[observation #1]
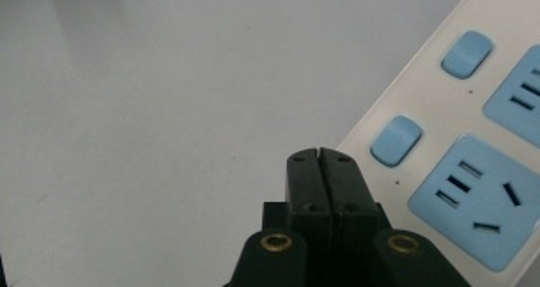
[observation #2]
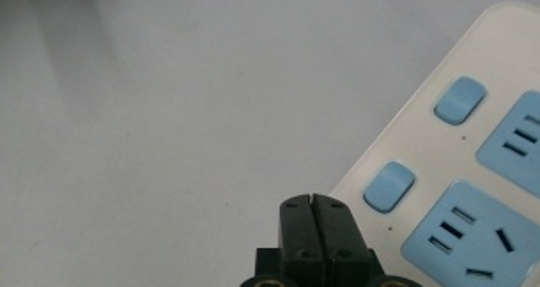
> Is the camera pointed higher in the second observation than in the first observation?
yes
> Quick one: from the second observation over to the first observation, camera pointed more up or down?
down
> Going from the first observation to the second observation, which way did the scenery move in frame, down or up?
down
